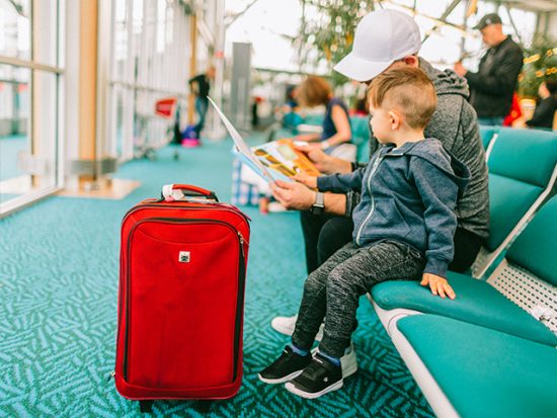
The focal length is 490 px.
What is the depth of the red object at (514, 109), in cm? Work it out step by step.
Endpoints: (516, 92), (504, 126)
Physical size ≈ 37.3 cm
Size in the image = √((516 - 504)² + (126 - 92)²) = 36 px
Distance = focal length × physical size / size in the image = 490 × 37.3 / 36 = 507.7 cm
